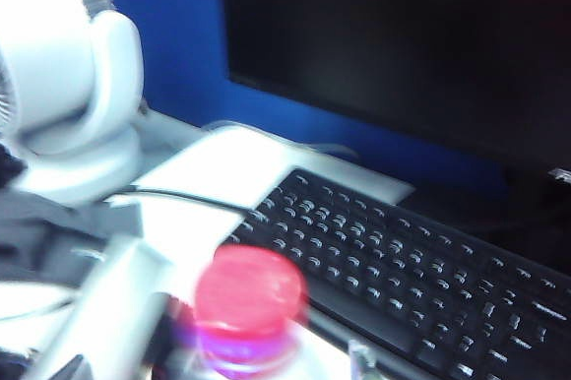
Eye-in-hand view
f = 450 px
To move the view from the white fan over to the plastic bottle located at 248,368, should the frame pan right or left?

right

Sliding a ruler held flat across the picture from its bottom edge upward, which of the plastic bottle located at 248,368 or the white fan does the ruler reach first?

the plastic bottle

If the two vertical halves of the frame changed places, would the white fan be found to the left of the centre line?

no

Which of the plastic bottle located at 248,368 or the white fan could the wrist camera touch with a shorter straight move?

the plastic bottle

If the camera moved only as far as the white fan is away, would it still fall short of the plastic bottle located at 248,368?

no

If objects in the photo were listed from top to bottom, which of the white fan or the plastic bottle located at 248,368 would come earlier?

the white fan

